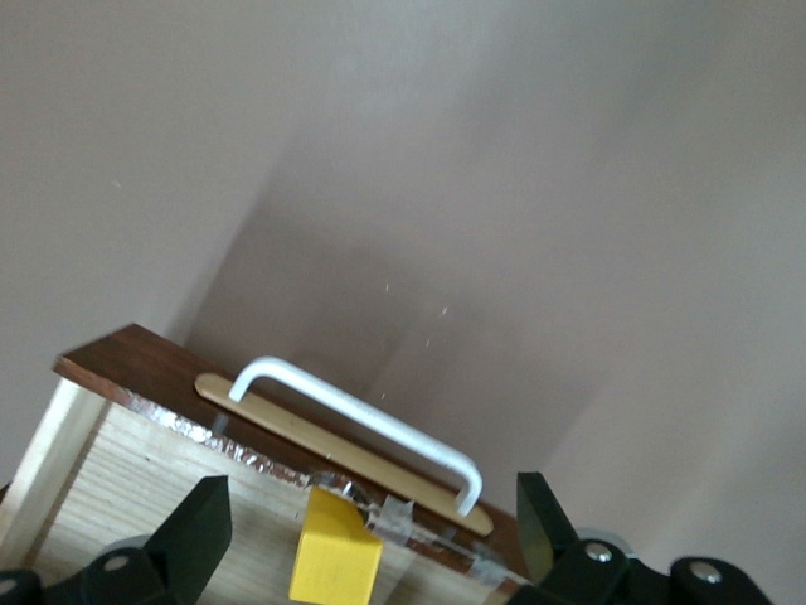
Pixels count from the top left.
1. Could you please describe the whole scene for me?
A wooden drawer or box, with a dark brown front and pale wood inside, sits at the lower left against a plain greyish surface. A light-coloured handle is fixed to the dark front, and a yellow object rests near its inner edge beside some clear tape. Black gripper fingers reach in from the bottom corners.
2. Is the fingertip distance to the handle at (365, 422) shorter than 8 inches?
yes
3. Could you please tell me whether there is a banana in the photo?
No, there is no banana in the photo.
4. What is the separation between the fingertips and the block at (335, 566)? Roughly is fine.
It's 6 inches.
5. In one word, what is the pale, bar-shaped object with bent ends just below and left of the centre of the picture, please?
Handle
